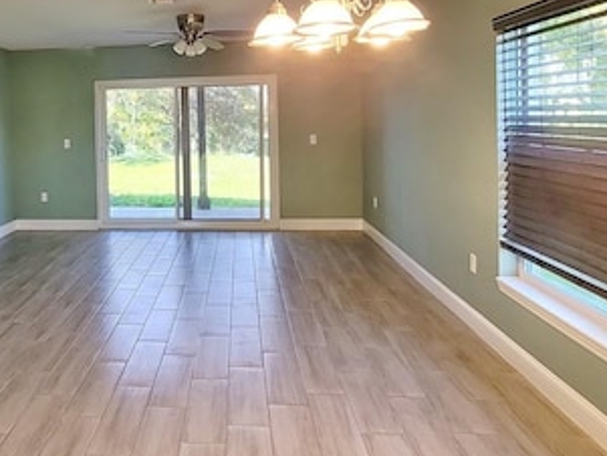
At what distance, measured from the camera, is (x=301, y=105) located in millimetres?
6637

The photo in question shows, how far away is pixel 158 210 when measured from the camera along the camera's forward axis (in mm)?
6855

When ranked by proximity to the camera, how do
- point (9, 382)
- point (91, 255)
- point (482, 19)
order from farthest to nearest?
point (91, 255) → point (482, 19) → point (9, 382)

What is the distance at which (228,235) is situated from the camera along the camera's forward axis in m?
6.55

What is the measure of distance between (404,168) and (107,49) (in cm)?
386

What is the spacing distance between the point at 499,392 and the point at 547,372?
251 millimetres

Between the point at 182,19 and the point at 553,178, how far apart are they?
313 centimetres

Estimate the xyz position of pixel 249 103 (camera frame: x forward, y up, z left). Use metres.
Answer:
(6.59, 1.59, 0.71)

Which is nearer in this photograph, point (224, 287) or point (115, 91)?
point (224, 287)

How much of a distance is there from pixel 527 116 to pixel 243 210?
4290 millimetres

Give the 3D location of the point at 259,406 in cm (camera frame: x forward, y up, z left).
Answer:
(286, -86, 26)

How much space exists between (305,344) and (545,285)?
4.50 ft

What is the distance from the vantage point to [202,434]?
2.57 m

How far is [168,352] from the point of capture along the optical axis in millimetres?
3338

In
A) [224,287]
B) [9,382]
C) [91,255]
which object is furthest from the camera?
[91,255]

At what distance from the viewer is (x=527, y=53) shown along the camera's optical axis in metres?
3.10

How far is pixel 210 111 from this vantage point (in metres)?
6.52

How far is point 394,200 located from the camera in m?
5.60

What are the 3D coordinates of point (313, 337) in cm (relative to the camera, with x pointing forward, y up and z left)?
(370, -67, -1)

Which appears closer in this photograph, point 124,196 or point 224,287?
point 224,287

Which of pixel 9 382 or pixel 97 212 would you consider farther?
pixel 97 212

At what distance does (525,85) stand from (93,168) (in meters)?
5.10

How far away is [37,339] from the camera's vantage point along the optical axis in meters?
3.35
